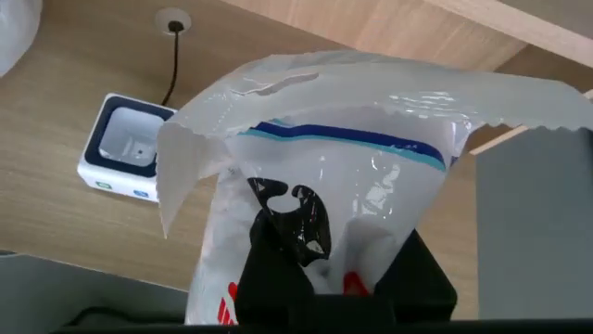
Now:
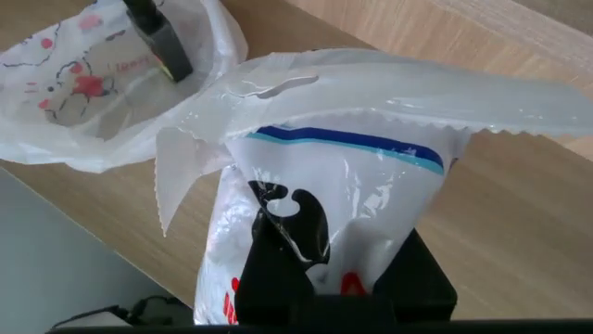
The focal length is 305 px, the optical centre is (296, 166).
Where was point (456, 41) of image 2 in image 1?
out of view
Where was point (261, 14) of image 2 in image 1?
out of view
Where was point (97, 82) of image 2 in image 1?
out of view
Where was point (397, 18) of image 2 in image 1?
out of view
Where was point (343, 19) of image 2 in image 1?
out of view
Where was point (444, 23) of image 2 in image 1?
out of view
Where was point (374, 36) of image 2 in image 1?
out of view
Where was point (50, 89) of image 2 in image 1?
out of view
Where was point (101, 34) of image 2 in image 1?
out of view
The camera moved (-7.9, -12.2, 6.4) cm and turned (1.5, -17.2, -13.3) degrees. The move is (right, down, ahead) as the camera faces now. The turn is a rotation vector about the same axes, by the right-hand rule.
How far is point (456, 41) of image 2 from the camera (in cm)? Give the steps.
Same point in image 1: out of view, so can't triangulate
Estimated depth: about 39.5 cm
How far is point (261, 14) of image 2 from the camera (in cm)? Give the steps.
Same point in image 1: out of view, so can't triangulate
Estimated depth: about 52.0 cm
